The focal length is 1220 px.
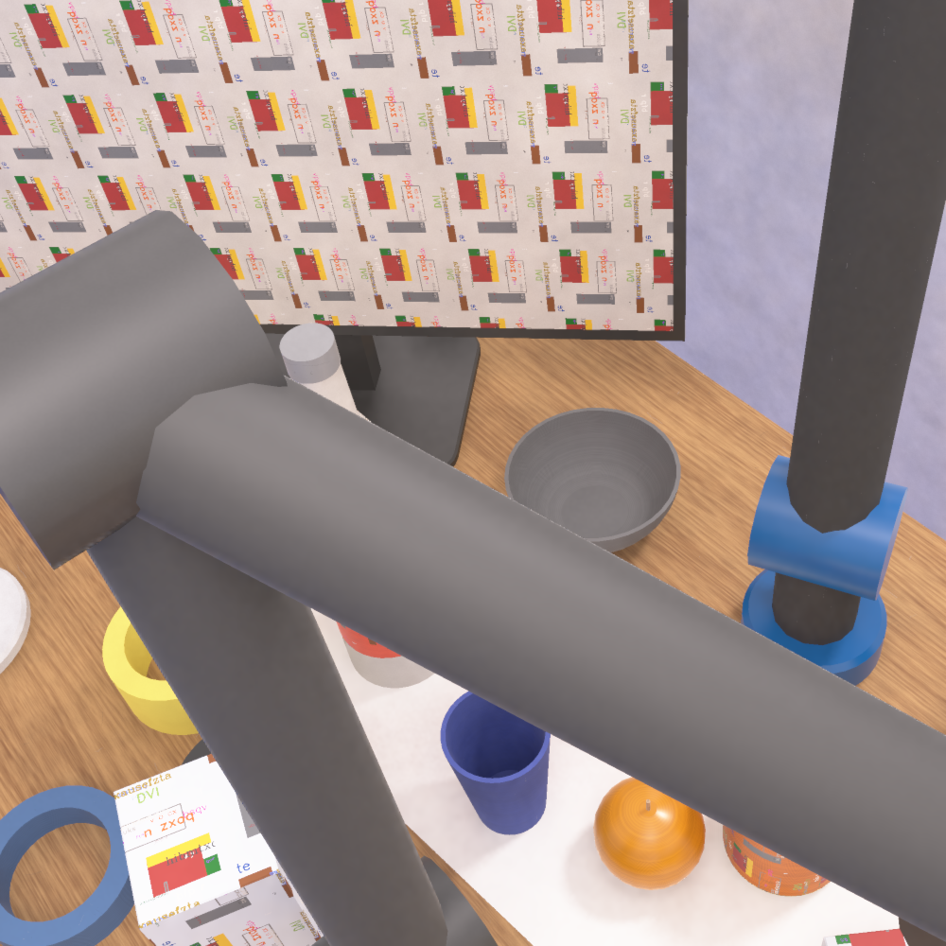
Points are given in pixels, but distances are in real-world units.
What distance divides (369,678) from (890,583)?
0.377 metres

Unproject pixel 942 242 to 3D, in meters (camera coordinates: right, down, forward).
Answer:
(0.432, -0.212, 1.127)

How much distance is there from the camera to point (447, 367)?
1.054 meters

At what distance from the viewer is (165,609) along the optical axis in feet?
1.133

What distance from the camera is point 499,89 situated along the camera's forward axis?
0.790m

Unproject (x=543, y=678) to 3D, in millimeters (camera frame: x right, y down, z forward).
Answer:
(18, 52, 308)

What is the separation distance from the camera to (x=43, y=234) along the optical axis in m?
0.953

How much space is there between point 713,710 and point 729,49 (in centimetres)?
103.8

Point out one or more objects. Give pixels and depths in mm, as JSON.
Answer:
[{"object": "bowl", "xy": [596, 474], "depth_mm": 961}, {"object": "monitor", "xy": [369, 169], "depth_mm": 856}]

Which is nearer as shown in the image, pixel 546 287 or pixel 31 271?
pixel 546 287

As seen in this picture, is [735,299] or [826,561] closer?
[826,561]

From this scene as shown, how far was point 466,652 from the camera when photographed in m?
0.308

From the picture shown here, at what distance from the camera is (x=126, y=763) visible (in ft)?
2.800

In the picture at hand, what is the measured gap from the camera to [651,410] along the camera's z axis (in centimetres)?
100.7

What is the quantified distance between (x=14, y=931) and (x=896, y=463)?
1.010m

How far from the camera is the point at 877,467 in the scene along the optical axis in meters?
0.687

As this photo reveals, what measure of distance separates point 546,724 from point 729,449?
67.9 centimetres

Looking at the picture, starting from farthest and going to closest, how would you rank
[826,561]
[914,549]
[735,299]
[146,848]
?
[735,299]
[914,549]
[826,561]
[146,848]
